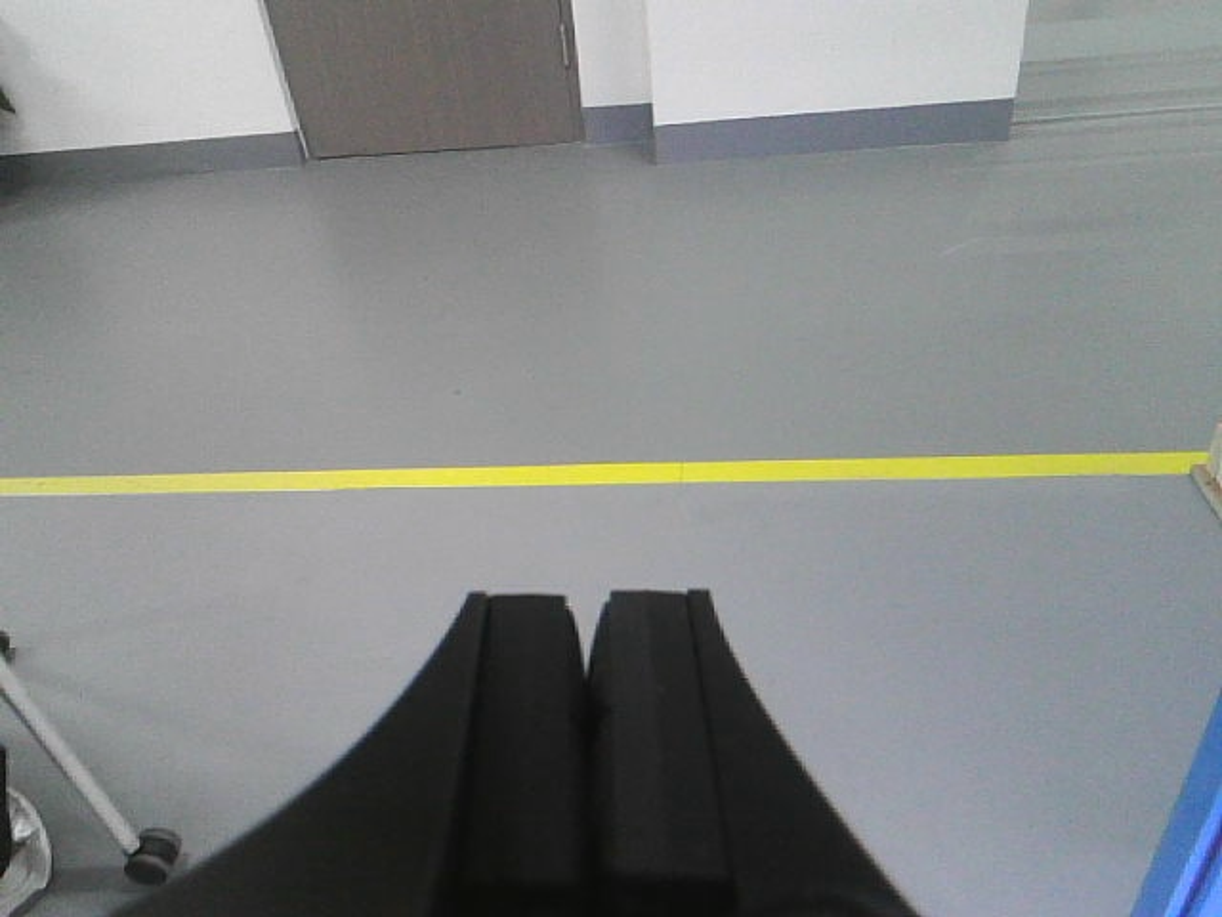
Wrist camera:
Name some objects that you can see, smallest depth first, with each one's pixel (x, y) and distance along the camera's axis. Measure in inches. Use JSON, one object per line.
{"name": "blue panel", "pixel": [963, 121], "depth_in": 99.8}
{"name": "brown door", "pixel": [365, 77], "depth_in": 115.6}

